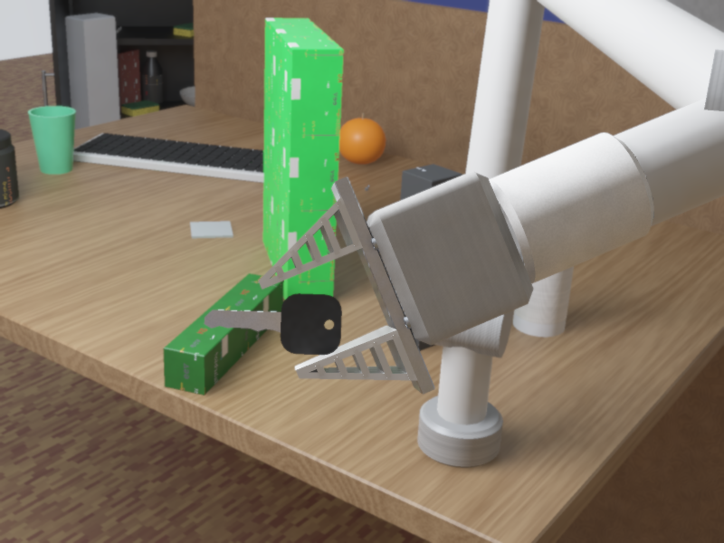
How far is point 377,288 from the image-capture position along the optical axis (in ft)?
1.281

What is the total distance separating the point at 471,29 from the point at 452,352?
90.1 centimetres

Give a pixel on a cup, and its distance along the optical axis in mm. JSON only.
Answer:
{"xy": [53, 138], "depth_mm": 1459}

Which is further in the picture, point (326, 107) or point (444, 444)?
point (326, 107)

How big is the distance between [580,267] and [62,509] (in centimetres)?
122.7

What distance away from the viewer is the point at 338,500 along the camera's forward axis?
2025 millimetres

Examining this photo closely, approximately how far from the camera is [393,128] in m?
1.709

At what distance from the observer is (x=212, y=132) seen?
175.5 cm

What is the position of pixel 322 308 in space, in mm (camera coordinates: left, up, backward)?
(16, -15, -398)

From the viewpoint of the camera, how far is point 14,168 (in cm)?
133.8

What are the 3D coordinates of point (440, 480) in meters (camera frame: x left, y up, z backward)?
(-0.064, -0.171, -0.798)

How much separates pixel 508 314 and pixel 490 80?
0.612ft

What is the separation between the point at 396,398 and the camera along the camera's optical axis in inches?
36.07

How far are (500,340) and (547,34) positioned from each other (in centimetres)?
84.8

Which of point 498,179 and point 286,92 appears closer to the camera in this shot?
point 498,179

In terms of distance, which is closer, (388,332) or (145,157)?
(388,332)

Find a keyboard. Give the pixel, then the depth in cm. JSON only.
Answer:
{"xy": [173, 157], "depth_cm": 154.4}

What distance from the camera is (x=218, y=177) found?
151.1cm

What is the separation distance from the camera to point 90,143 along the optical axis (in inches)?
62.66
